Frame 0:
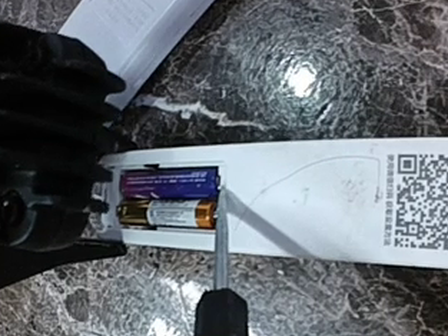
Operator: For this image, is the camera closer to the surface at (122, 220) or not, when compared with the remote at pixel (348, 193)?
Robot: no
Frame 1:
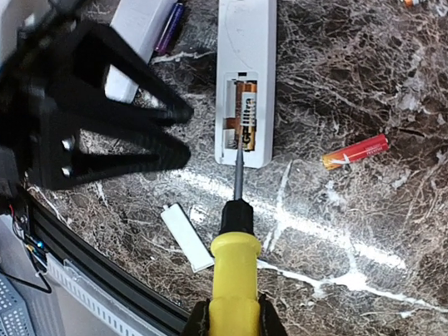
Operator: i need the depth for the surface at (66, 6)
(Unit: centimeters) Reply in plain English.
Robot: The scene depth at the surface at (66, 6) is 8.3 centimetres.
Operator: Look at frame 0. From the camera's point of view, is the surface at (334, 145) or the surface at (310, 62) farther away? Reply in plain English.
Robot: For the surface at (310, 62) versus the surface at (334, 145), the deeper object is the surface at (310, 62).
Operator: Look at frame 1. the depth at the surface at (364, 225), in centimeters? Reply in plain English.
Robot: The scene depth at the surface at (364, 225) is 17.5 centimetres.
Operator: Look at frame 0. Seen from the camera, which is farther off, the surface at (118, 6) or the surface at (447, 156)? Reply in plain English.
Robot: Of the two, the surface at (118, 6) and the surface at (447, 156), the farther is the surface at (118, 6).
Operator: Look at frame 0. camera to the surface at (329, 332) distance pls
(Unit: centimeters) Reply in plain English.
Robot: From the lens, the surface at (329, 332) is about 15.6 centimetres away.
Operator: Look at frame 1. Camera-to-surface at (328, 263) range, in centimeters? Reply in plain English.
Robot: The range from the camera to the surface at (328, 263) is 19.1 centimetres.
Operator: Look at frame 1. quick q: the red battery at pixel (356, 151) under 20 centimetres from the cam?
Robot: yes
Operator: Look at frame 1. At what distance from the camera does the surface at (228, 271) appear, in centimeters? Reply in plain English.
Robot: The camera sees the surface at (228, 271) at a depth of 9.1 centimetres.
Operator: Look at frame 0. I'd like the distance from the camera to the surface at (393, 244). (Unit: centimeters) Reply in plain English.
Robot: The distance between the lens and the surface at (393, 244) is 12.9 centimetres.
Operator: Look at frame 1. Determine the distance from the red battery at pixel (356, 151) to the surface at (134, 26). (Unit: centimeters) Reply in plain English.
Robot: The direct distance between the red battery at pixel (356, 151) and the surface at (134, 26) works out to 19.4 centimetres.
